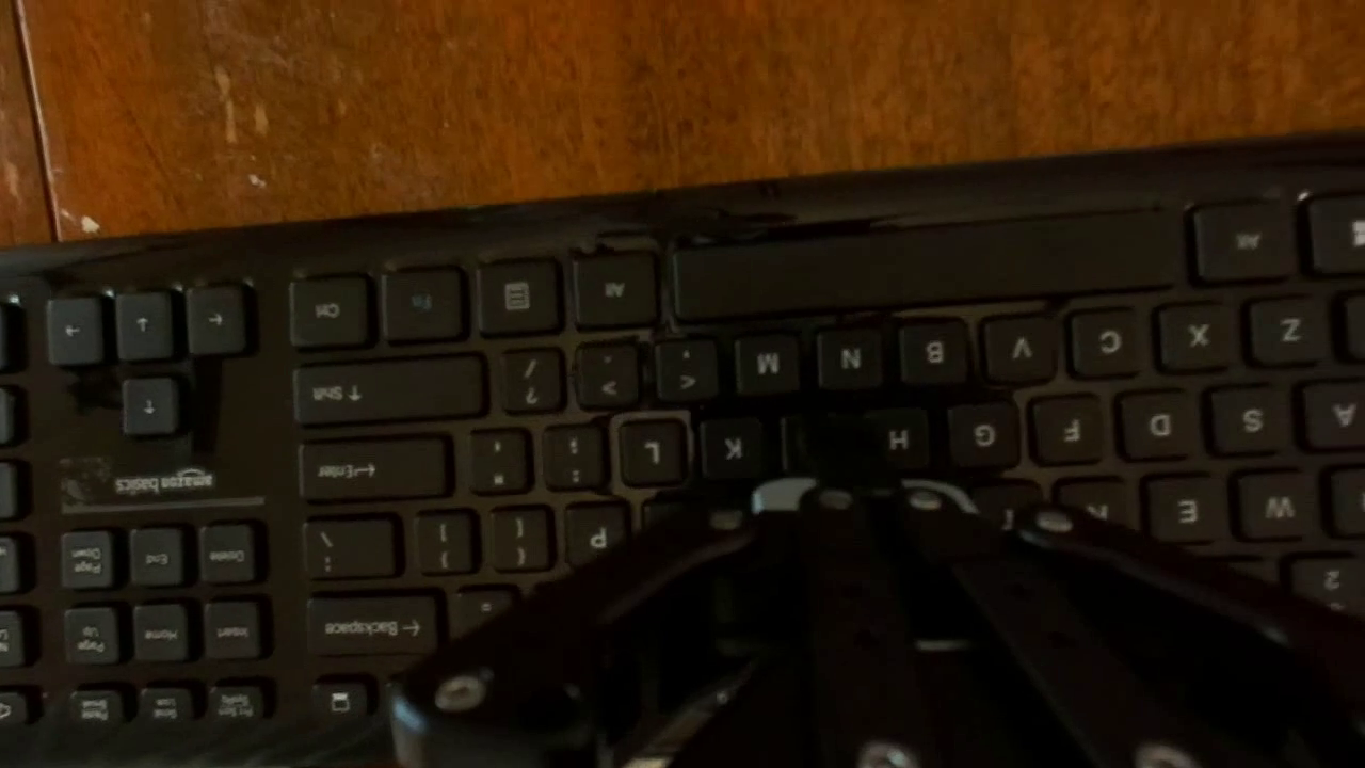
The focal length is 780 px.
At a 3 centimeters opening, is the key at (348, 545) narrow enough for the gripper fingers? (yes/no)
Yes
Is the spacebar small enough across to fit between gripper fingers set to 4 centimeters? (yes/no)
Yes
Getting the spacebar to the black keyboard at (353, 417) means moving it which way on screen, right or left?
Left
Horizontally in the image, is the key on the left or the right of the spacebar?
Left
To get the spacebar to the black keyboard at (353, 417), which way does it have to go in the frame: down or up?
Down
Is the key down or up from the black keyboard at (353, 417), going by the image?
Down
